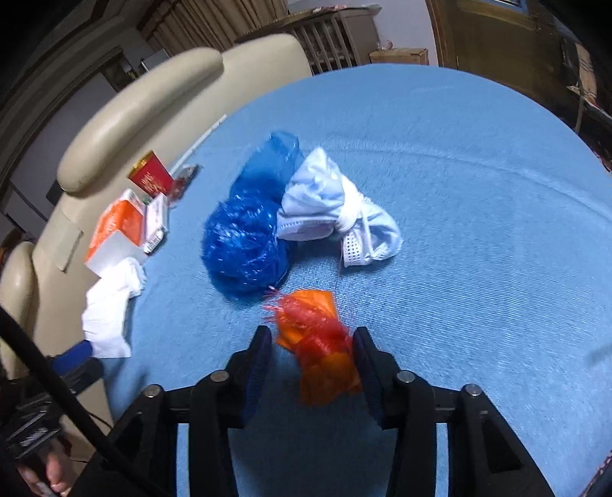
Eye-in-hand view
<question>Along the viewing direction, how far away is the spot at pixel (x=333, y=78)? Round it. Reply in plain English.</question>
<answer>Maybe 0.39m.</answer>
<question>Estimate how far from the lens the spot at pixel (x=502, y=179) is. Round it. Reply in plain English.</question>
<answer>0.15m.</answer>
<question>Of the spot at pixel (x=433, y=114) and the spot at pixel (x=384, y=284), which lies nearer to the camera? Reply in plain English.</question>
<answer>The spot at pixel (x=384, y=284) is closer to the camera.</answer>
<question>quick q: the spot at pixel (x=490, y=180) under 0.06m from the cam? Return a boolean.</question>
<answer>false</answer>
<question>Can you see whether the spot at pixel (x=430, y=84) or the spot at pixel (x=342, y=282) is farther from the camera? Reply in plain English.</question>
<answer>That's the spot at pixel (x=430, y=84).</answer>
